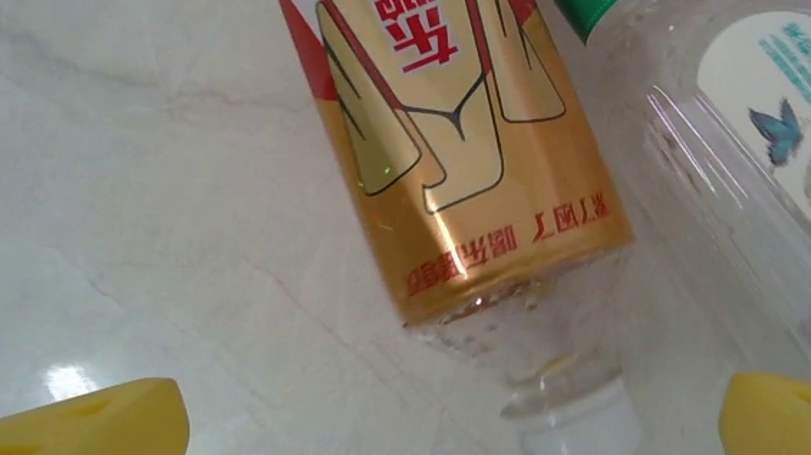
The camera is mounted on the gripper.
Between the white cap at column 577, row 434 and the red-and-gold labelled bottle at column 435, row 92, which would max() with key set to pixel x return, the red-and-gold labelled bottle at column 435, row 92 or the white cap at column 577, row 434? Answer: the white cap
Knock the red-and-gold labelled bottle at column 435, row 92 into the white cap at column 577, row 434: which way does the white cap at column 577, row 434 go on camera, left or right? Answer: right
